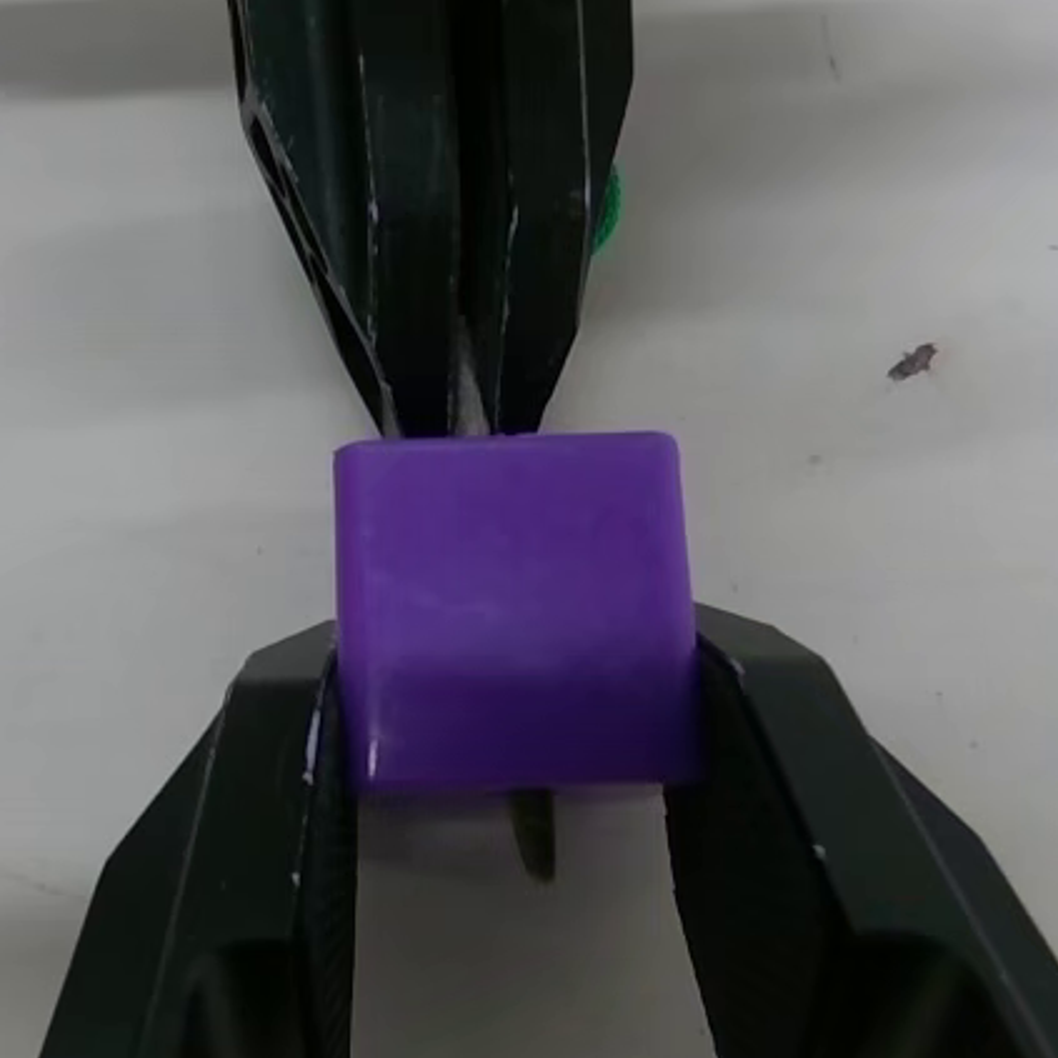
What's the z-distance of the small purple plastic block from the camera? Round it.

The camera's distance to the small purple plastic block comes out to 3 in.

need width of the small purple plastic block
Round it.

The true width of the small purple plastic block is 1 in.

